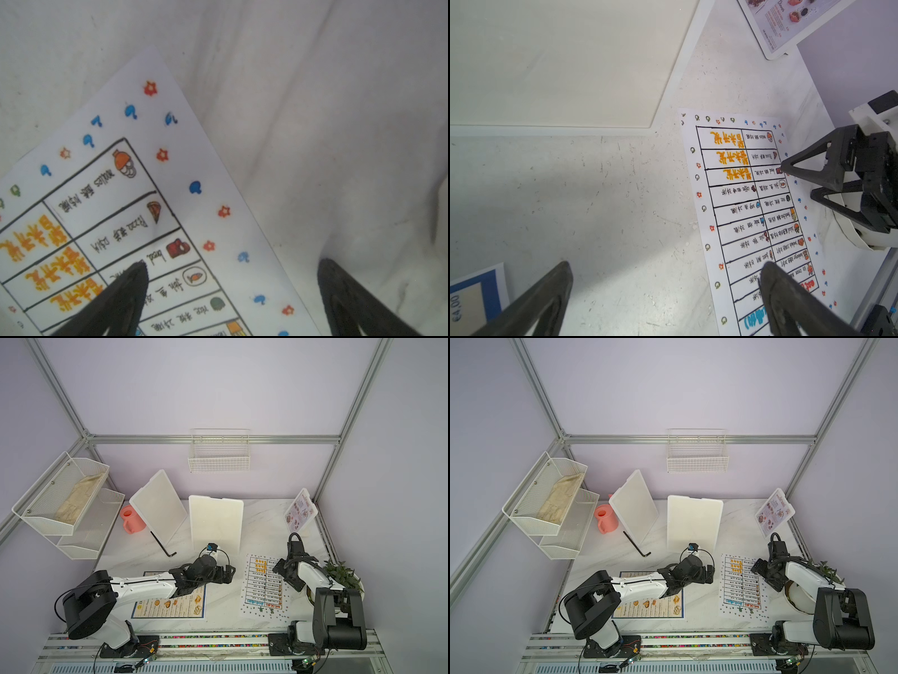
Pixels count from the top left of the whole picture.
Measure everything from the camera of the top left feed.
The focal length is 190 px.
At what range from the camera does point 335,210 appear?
90 millimetres

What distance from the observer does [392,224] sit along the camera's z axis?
0.283 ft

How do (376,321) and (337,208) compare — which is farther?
(337,208)

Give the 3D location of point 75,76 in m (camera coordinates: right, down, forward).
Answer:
(-0.076, -0.043, 0.099)

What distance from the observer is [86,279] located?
5.29 inches

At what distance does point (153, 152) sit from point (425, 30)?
0.12 meters

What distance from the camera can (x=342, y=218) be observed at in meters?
0.09

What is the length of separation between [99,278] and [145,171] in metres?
0.08

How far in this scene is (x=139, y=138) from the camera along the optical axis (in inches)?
3.94

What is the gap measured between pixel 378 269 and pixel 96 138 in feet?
0.53

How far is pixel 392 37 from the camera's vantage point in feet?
0.23

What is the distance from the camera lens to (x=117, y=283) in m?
0.08

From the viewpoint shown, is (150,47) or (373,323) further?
(150,47)

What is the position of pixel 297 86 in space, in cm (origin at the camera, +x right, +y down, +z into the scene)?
(3.2, -3.3, 8.0)

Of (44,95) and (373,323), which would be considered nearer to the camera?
(373,323)

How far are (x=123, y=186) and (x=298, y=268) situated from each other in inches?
4.14

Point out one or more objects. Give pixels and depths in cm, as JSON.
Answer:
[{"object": "dotted table sheet", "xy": [111, 218], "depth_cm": 11.7}]

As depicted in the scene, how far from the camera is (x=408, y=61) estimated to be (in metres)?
0.07
